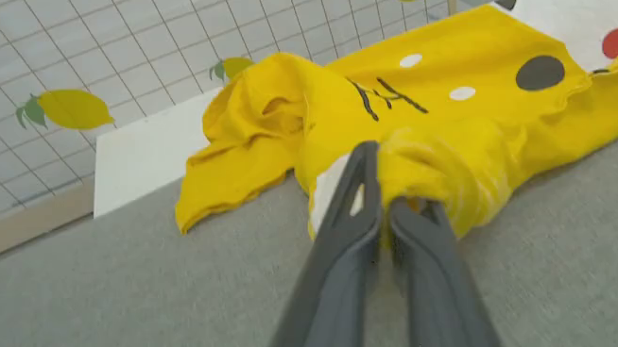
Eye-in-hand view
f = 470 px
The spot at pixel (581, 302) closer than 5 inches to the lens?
No
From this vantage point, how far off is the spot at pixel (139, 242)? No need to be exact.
Approx. 12 inches
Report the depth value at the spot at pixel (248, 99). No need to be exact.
Approx. 13 inches
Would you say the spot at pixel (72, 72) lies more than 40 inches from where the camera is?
No
